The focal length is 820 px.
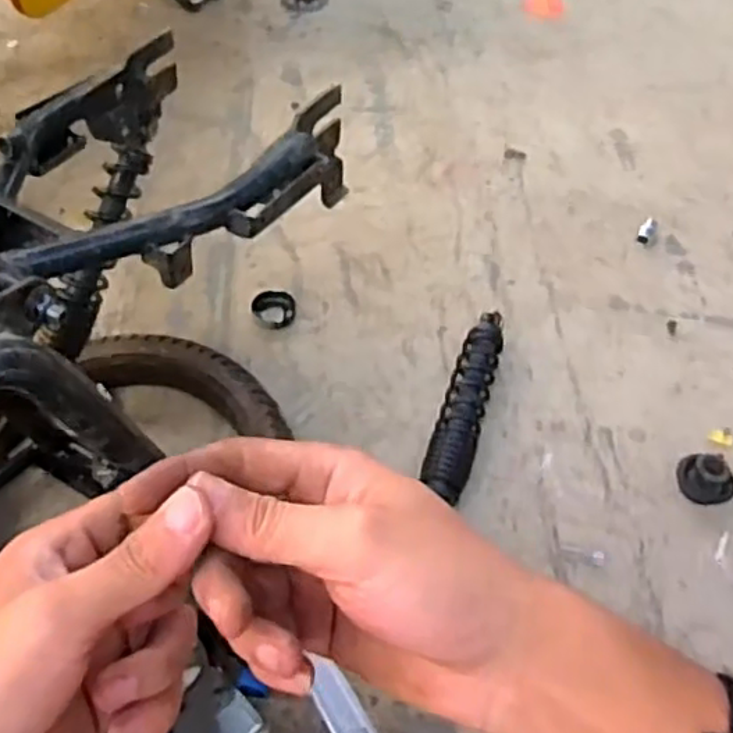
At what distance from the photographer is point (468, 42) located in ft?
4.50

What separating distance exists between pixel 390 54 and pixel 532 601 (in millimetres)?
1208

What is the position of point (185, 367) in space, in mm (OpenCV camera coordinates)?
(-199, -1, 871)

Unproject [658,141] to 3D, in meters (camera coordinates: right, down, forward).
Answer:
(0.427, -0.341, 1.263)

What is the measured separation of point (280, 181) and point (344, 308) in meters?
0.41

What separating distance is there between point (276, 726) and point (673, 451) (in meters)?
0.49

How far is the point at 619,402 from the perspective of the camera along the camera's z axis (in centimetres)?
96.2

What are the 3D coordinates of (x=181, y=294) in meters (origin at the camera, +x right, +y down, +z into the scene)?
(-0.240, -0.095, 1.023)

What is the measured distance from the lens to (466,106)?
4.183 feet

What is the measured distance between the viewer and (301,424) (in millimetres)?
925

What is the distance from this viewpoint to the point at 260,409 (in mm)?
845

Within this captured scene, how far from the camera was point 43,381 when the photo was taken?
460 millimetres

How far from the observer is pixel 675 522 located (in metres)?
0.87

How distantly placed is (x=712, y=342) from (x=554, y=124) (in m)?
0.43

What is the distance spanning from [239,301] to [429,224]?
0.28 m

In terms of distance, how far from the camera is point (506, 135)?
1231mm

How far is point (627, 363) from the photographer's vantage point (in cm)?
99.7

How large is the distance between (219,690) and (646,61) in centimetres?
117.3
